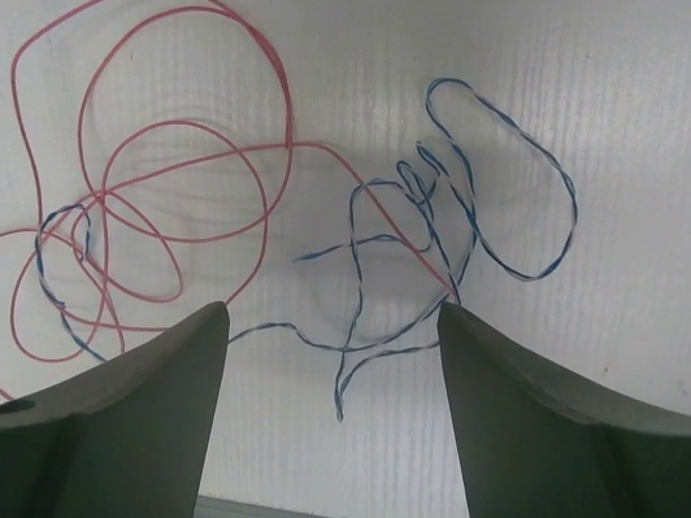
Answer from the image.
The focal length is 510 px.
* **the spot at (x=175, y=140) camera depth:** 187 mm
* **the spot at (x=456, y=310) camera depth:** 138 mm
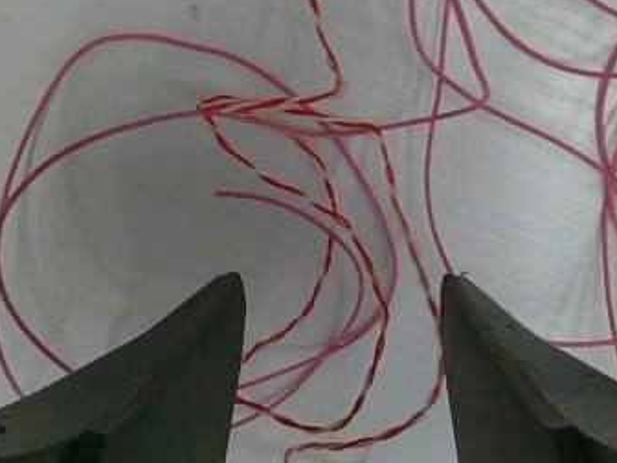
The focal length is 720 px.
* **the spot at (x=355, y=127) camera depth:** 165 mm
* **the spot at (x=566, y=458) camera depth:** 65 mm
